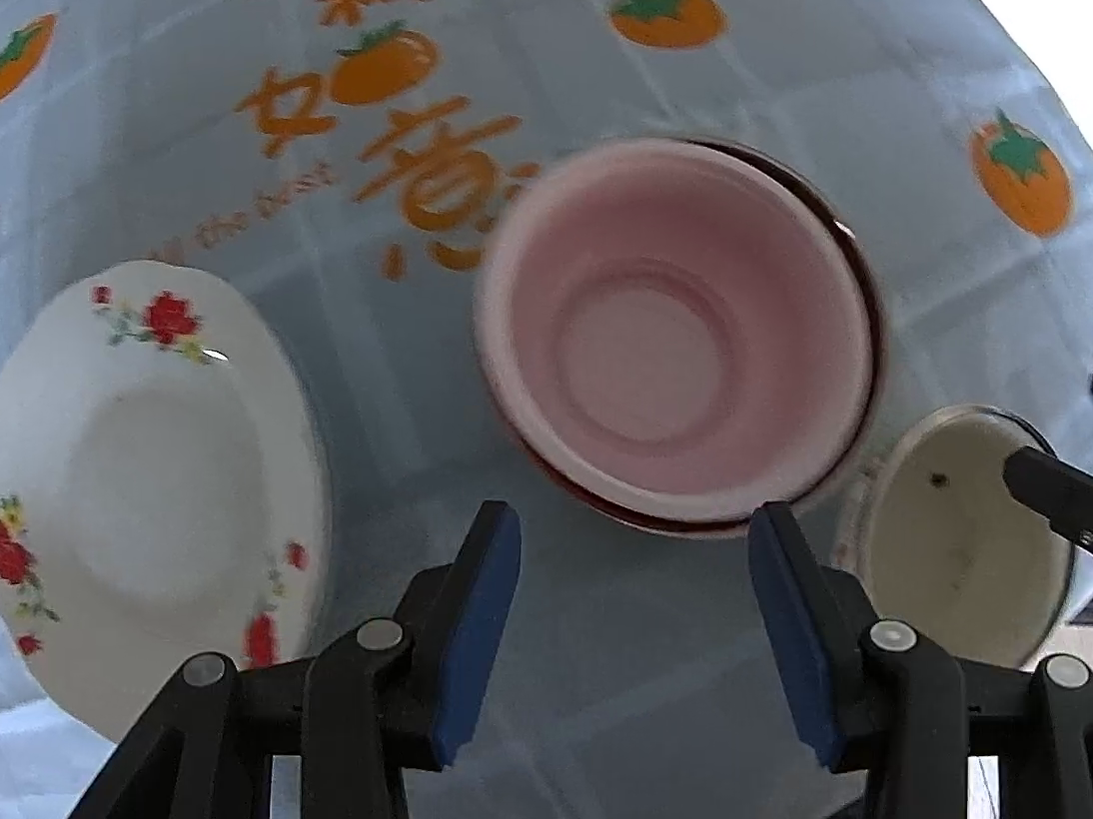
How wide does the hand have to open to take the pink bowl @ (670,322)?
approx. 0.120 meters

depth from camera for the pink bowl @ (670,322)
approx. 0.227 meters

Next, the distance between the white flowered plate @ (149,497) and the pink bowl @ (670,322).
approx. 0.216 meters

